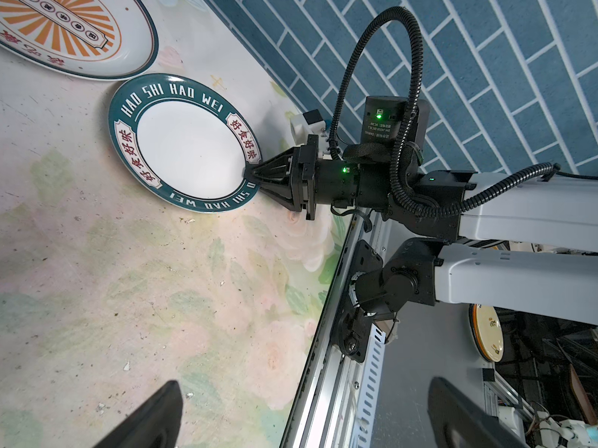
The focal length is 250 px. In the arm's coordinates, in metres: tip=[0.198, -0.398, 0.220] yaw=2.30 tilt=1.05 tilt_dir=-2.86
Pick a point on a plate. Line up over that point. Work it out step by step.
Plate: pixel (185, 142)
Where the gripper would land: (170, 378)
Error right in the image ≈ -0.037 m (as if seen from straight overhead; perspective puts the point's pixel right of the landing spot)
Error up in the image ≈ 0.257 m
Image right, in the arm's axes = (cos(yaw), sin(yaw)) = (cos(2.30), sin(2.30)) = (-0.666, 0.746)
Image up, in the arm's axes = (-sin(yaw), cos(yaw)) = (-0.746, -0.666)
Move = error right × image right + error up × image up = -0.037 × (-0.666, 0.746) + 0.257 × (-0.746, -0.666) = (-0.167, -0.199) m
New position = tip + move = (0.198, -0.398) + (-0.167, -0.199) = (0.031, -0.597) m
Length of the move = √((-0.167)² + (-0.199)²) = 0.260 m
Lined up already (within 0.02 m)? 0.260 ≥ 0.02, so no
